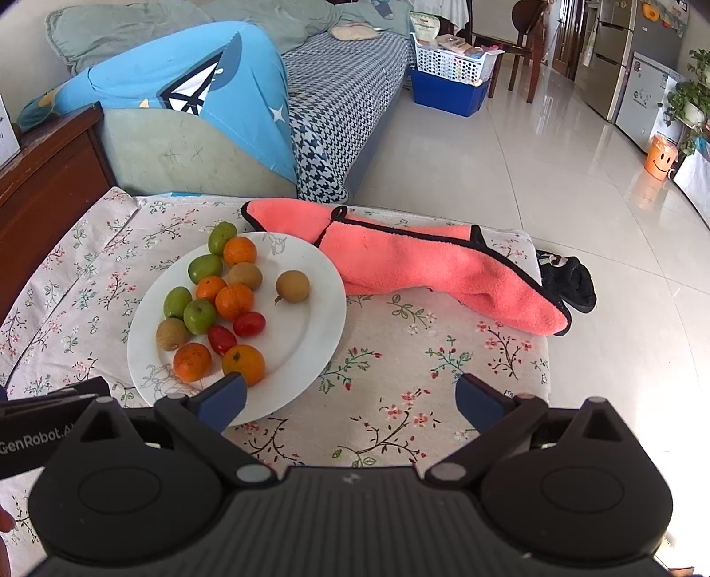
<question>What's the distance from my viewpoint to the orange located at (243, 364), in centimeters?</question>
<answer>Estimated at 21.9 cm.</answer>
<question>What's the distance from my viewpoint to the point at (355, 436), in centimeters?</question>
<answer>Estimated at 21.7 cm.</answer>
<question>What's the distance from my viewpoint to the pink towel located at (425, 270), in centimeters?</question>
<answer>Estimated at 26.9 cm.</answer>
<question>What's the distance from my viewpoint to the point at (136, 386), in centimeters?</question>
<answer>Estimated at 22.3 cm.</answer>
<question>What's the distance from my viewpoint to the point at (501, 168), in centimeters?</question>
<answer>Estimated at 108.9 cm.</answer>
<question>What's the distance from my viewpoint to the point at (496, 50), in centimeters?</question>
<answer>Estimated at 112.1 cm.</answer>
